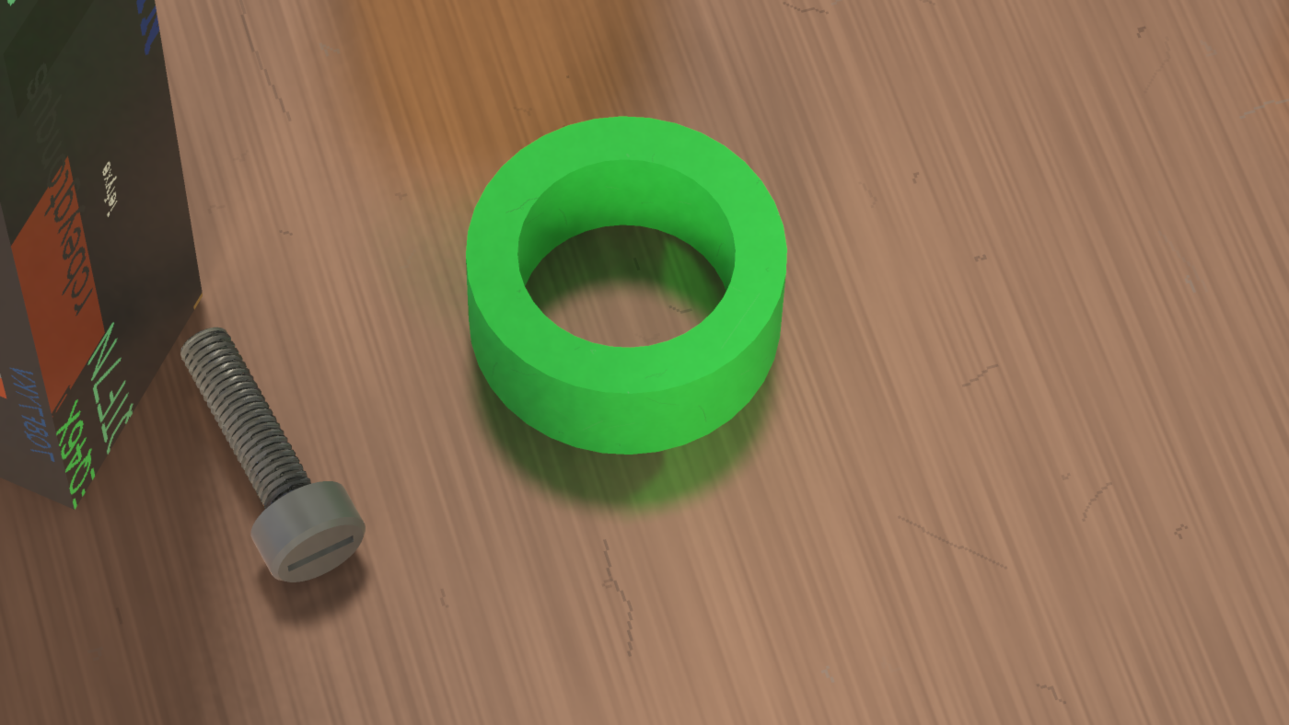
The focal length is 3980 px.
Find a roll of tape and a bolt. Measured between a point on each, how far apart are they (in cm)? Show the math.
Roll of tape: at (625, 191), depth ≈ 60.0 cm
Bolt: at (294, 506), depth ≈ 56.8 cm
Gap across the image ≈ 6.6 cm
Depth gap = 60.0 - 56.8 = 3.2 cm
Straight-line distance = √(gap across the image² + depth gap²) = √(6.6² + 3.2²) = 7.3 cm
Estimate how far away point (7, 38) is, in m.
0.487
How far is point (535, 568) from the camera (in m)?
0.580
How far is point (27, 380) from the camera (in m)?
0.550
